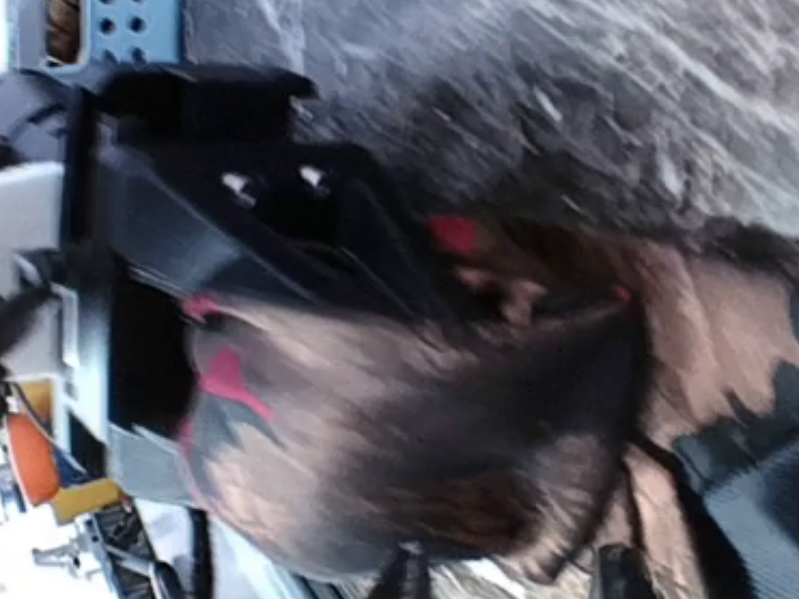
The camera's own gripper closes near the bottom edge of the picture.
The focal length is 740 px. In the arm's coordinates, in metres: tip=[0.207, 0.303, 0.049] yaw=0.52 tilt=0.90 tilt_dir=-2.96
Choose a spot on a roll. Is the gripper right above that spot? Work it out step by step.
Roll: at (421, 419)
Spot straight below the gripper: (690, 475)
Gap right in the picture ≈ -0.018 m
Gap up in the picture ≈ 0.018 m
Picture right, in the arm's axes = (cos(yaw), sin(yaw)) = (cos(0.52), sin(0.52)) = (0.868, 0.497)
Picture up, in the arm's axes = (-sin(yaw), cos(yaw)) = (-0.497, 0.868)
Move = gap right × picture right + gap up × picture up = -0.018 × (0.868, 0.497) + 0.018 × (-0.497, 0.868) = (-0.025, 0.007) m
Goal = tip + move = (0.207, 0.303) + (-0.025, 0.007) = (0.182, 0.310) m
Distance to move = √((-0.025)² + 0.007²) = 0.026 m
Lined up (within 0.02 m)? 0.026 ≥ 0.02, so no
